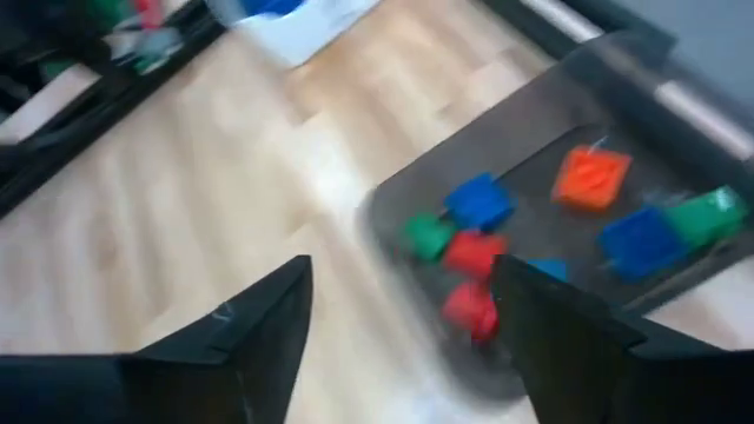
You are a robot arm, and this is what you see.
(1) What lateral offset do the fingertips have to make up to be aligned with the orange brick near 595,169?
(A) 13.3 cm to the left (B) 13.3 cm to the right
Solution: (B) 13.3 cm to the right
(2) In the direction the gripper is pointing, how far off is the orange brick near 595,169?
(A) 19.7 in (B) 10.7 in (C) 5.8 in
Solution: (C) 5.8 in
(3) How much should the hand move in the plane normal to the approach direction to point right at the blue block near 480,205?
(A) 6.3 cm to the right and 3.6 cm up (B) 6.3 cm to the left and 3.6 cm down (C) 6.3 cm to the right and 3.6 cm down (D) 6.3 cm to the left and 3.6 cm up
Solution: (C) 6.3 cm to the right and 3.6 cm down
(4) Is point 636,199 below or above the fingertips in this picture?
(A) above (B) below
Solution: (A) above
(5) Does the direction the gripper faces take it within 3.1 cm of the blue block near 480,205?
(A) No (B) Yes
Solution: (A) No
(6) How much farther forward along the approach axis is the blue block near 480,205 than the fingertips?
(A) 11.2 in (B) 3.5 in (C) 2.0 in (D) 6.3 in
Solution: (D) 6.3 in
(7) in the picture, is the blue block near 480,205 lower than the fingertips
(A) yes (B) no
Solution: (B) no
